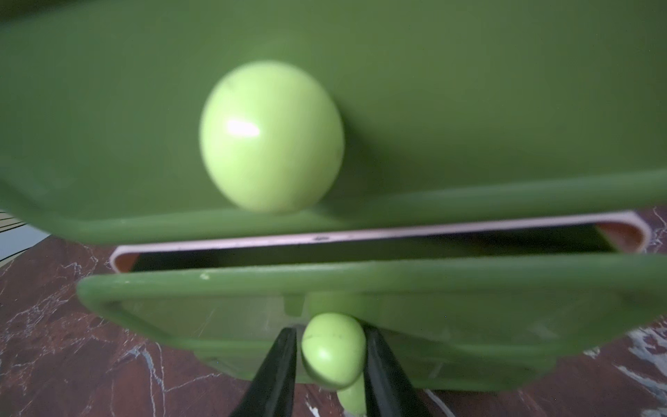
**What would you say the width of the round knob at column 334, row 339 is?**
Approximately 0.022 m

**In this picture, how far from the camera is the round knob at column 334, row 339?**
Approximately 0.079 m

